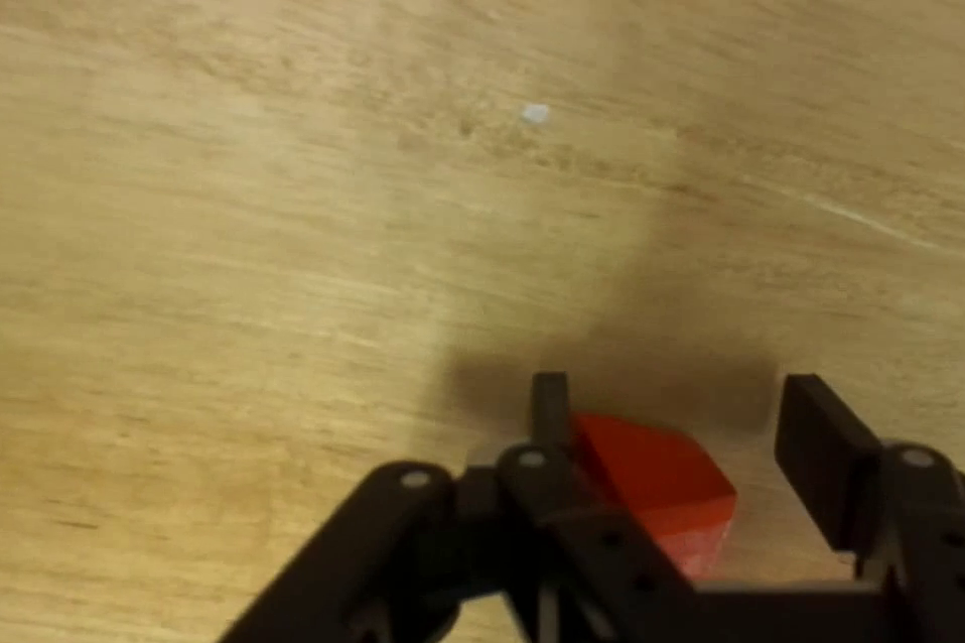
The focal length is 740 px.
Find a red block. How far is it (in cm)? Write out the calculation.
Position in the image: (649, 465)
Opposite edges: (598, 415), (723, 540)
Size in pixels = √((723 − 598)² + (540 − 415)²) = 177 px
Actual size ≈ 3.9 cm
Distance = focal length × actual size ÷ size in pixels = 740 × 3.9 ÷ 177 = 16.3 cm
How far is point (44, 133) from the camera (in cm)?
14.9
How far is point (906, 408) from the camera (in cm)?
17.5
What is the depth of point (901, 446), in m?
0.128
